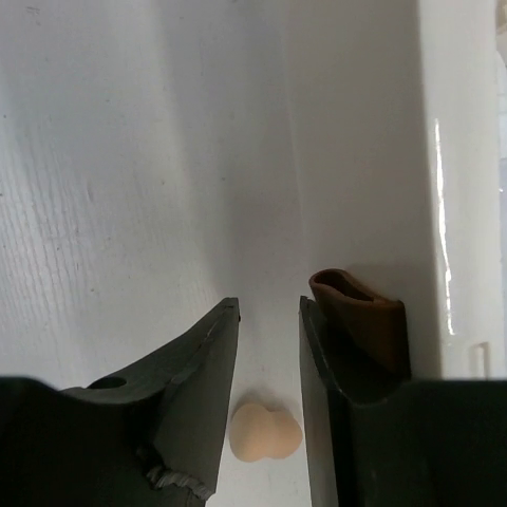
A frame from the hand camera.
Q1. From this photo, how wide is the red-brown handle, in cm? Just the number.
A1. 1.3

Q2. Which is closer to the camera if you compare the tan sponge and the red-brown handle?
A2. red-brown handle

